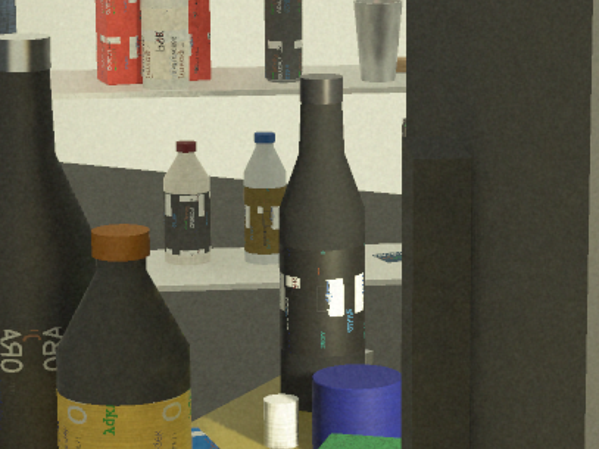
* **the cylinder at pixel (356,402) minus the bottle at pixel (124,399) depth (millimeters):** 285
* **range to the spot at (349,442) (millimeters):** 1357
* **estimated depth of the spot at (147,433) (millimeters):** 1118
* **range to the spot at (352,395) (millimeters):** 1396
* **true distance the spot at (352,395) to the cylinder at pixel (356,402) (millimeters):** 6
